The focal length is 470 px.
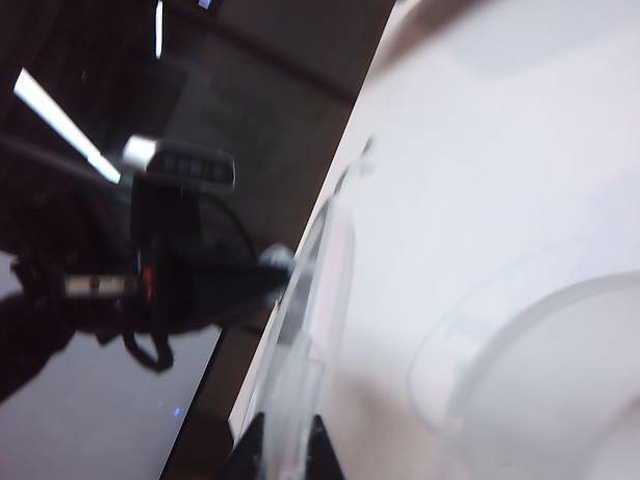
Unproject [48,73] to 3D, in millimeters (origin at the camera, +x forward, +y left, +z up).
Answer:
(2344, 1326, 814)

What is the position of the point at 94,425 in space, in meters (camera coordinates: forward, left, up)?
(1.375, 0.645, -0.529)

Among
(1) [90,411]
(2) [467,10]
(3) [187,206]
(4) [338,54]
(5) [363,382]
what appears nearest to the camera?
(3) [187,206]

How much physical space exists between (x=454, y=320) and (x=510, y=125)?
0.522 feet

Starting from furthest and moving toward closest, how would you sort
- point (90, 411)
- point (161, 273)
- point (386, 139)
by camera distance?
point (90, 411) > point (386, 139) > point (161, 273)

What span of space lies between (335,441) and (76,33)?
2561 mm

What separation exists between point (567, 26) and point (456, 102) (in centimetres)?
13.3

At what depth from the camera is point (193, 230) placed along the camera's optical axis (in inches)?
11.62

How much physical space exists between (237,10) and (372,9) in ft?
2.462

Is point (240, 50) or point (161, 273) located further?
point (240, 50)

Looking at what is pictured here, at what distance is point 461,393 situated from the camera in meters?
0.297

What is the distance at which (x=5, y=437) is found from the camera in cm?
132.9

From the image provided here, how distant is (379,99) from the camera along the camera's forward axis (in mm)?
710

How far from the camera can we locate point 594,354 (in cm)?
22.7

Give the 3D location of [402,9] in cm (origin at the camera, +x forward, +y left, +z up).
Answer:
(78.9, -13.7, 38.4)

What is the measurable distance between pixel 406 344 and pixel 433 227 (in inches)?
4.14

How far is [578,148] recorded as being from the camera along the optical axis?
29.1cm

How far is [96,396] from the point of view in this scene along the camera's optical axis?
1369 mm

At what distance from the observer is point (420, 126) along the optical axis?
529 mm

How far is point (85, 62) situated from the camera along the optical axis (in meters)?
2.376

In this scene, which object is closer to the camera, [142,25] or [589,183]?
[589,183]

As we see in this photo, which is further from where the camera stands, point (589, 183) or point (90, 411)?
point (90, 411)

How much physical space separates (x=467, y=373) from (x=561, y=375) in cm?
6.9
